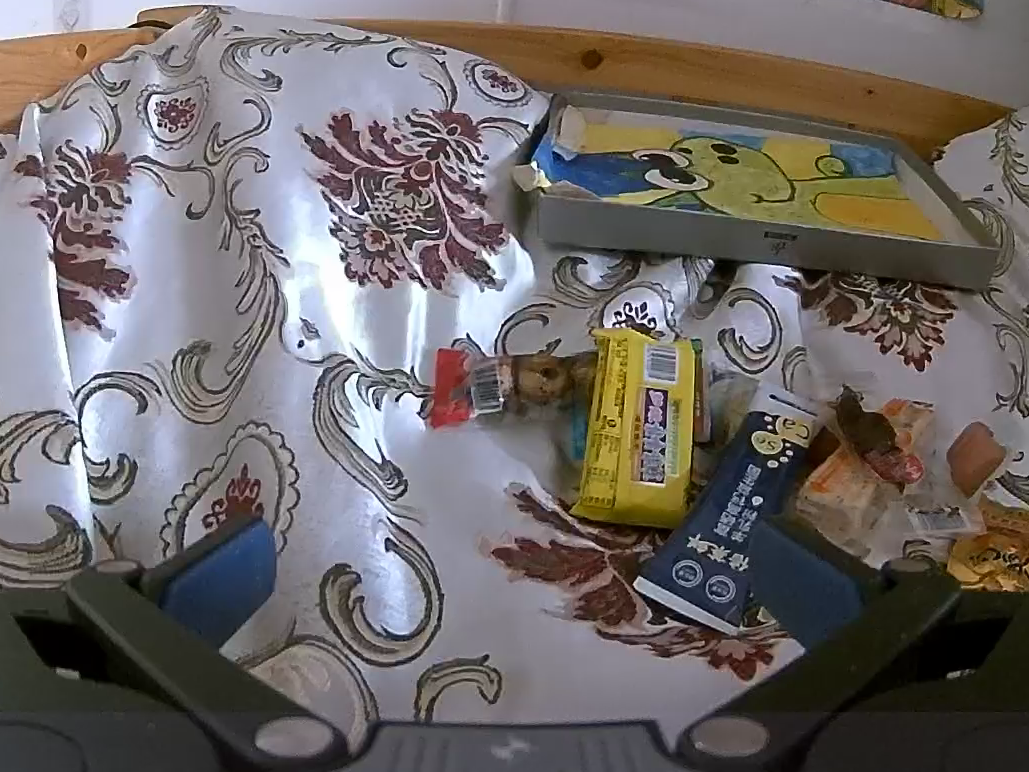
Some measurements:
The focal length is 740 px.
the yellow pack width, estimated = 5 cm
depth to the flowery cloth near (143, 318) = 34 cm
the yellow pack depth from viewpoint = 36 cm
line length the flowery cloth near (143, 318) to the yellow pack near (643, 404) = 25 cm
